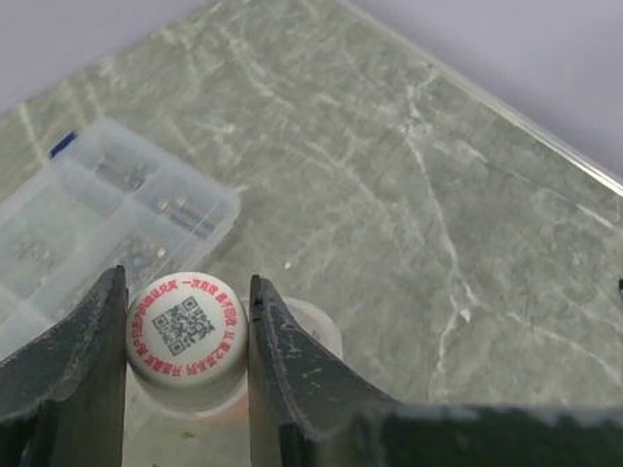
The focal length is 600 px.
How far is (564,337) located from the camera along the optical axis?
462 millimetres

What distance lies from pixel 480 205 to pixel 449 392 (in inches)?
6.57

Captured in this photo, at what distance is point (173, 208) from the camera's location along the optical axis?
0.418 metres

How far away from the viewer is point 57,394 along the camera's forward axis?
0.234ft

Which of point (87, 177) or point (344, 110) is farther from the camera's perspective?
point (344, 110)

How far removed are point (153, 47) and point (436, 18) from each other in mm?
290

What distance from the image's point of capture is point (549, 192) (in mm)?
536

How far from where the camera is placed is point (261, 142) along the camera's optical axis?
0.513m

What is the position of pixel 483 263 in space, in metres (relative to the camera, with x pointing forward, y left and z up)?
(0.485, -0.131, -0.023)

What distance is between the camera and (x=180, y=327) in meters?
0.115

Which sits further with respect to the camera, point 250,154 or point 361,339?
point 250,154

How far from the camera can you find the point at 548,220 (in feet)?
1.703

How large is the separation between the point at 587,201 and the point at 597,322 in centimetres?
11.5

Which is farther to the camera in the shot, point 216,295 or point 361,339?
point 361,339

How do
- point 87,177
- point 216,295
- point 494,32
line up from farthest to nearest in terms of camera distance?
point 494,32 → point 87,177 → point 216,295

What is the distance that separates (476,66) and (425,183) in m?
0.183

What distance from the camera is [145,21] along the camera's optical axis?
1.804 feet

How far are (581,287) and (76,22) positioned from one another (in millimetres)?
465

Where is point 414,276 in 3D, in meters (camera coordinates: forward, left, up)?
(0.467, -0.076, -0.032)

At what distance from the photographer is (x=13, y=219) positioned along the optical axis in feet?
1.266

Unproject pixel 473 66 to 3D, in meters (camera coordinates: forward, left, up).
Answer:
(0.630, -0.162, 0.170)

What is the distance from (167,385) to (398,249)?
375 millimetres

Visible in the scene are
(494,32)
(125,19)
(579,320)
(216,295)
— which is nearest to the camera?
(216,295)
